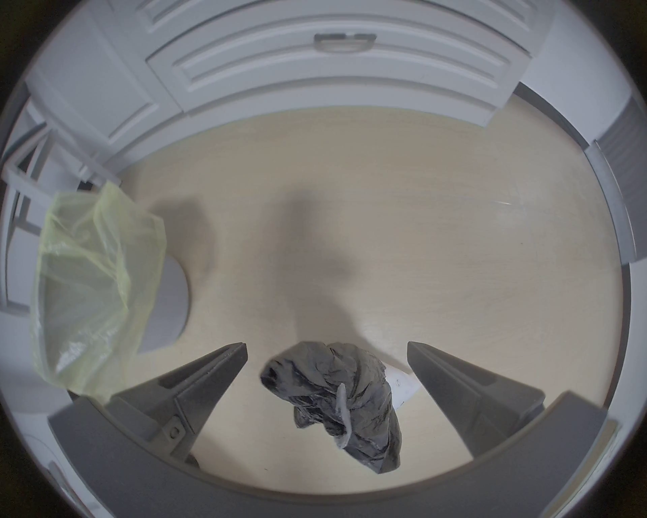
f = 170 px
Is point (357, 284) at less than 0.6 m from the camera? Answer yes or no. yes
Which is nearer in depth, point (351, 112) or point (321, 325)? point (321, 325)
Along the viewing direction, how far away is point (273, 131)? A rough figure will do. ~0.33 m
